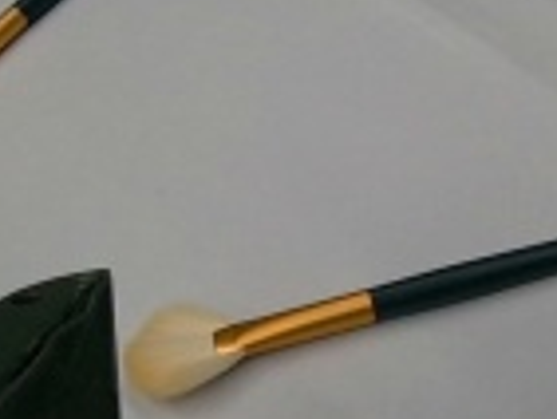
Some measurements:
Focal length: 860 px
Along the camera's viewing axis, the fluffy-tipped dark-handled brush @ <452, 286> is 7.4in out.
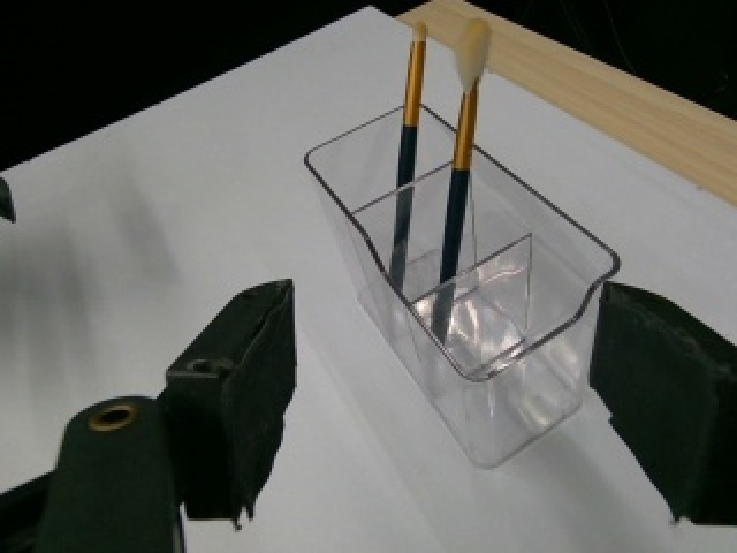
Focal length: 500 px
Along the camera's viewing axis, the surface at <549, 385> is 7.3in out.
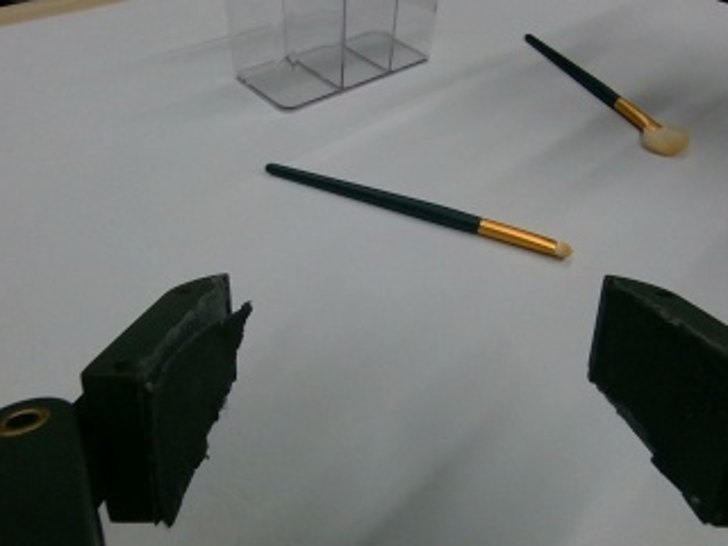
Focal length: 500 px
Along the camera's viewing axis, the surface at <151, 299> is 7.8in out.
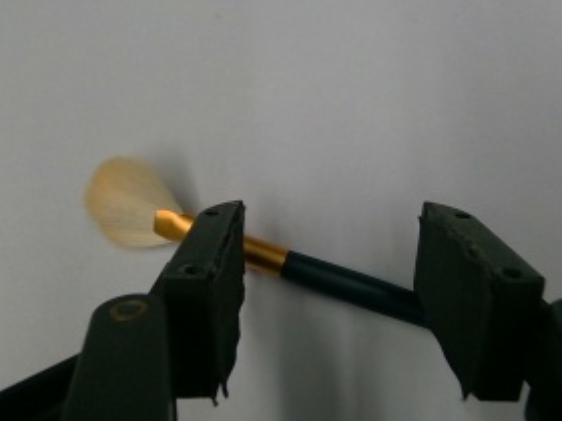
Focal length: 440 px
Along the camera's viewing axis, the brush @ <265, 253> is 4.3in out.
